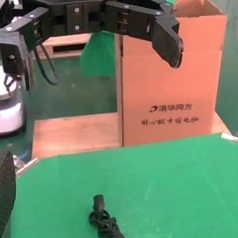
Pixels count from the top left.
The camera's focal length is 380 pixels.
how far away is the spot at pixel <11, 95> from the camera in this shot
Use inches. about 91 in
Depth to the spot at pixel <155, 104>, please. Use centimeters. about 165 cm
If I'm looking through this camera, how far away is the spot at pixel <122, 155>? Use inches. about 38 in
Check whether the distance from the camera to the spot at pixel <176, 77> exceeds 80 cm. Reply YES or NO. YES
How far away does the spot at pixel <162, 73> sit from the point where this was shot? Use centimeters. about 158 cm
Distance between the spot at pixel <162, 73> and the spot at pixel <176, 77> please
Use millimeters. about 66 mm
